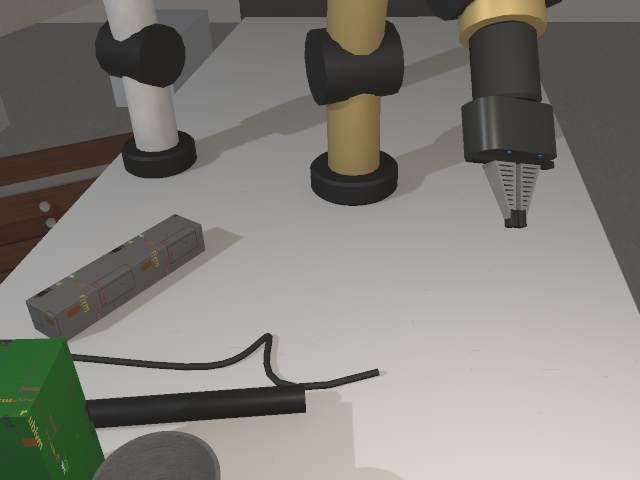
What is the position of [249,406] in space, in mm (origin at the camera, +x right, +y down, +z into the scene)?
(-61, 144, 564)

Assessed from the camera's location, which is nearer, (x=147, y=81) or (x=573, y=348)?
(x=573, y=348)

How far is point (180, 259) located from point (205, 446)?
1.258ft

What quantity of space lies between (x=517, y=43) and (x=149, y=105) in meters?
0.580

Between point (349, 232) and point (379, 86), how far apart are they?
0.188 meters

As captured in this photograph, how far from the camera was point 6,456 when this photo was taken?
403 millimetres

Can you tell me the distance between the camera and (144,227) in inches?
33.94

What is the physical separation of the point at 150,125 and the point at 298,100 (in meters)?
0.360

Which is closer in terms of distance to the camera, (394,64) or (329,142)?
(394,64)

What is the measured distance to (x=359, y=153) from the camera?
0.873m

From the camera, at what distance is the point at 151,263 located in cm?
74.0

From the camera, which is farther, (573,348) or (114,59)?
(114,59)

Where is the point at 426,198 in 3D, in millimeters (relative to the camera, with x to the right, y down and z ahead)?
(147, -57, 900)

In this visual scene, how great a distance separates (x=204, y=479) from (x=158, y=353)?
23.8 centimetres

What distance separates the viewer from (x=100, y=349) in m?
0.662

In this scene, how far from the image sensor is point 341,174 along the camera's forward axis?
893 mm

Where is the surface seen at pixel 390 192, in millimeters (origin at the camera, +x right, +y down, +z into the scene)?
(97, -66, 901)

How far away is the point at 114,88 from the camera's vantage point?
3.427 metres

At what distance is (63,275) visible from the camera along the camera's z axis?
30.54 inches

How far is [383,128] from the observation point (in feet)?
3.636

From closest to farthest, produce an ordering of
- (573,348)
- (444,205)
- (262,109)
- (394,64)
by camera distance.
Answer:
(573,348) → (394,64) → (444,205) → (262,109)

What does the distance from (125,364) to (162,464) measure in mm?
214

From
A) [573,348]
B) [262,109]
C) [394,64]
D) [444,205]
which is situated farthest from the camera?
[262,109]
